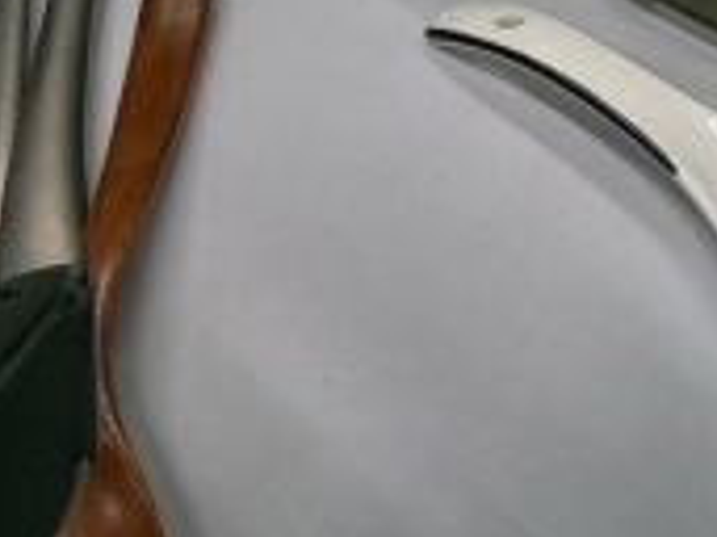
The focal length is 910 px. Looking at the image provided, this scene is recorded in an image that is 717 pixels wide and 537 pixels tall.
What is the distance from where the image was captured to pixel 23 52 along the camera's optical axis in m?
0.196

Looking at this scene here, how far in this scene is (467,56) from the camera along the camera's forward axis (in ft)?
0.637

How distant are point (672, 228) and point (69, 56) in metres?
0.127

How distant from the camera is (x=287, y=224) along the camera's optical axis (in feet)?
0.552

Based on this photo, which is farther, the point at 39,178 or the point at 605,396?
the point at 39,178

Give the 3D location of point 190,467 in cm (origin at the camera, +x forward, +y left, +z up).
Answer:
(14.0, 2.6, -3.1)

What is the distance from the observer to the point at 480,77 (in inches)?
7.50

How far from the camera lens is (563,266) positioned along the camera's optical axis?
0.161m

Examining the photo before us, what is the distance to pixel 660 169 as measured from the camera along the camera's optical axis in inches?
6.81

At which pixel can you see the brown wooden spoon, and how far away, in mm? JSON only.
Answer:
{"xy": [144, 144], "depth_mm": 173}

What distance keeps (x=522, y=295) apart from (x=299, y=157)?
0.171 feet

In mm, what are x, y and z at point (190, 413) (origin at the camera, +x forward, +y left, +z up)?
(146, 27, -23)

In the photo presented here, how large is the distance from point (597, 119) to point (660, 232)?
0.098 ft

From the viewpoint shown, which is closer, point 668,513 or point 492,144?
point 668,513

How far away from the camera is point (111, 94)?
19.1 centimetres

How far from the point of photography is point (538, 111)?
0.184 metres

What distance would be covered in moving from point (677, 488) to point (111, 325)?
3.61 inches
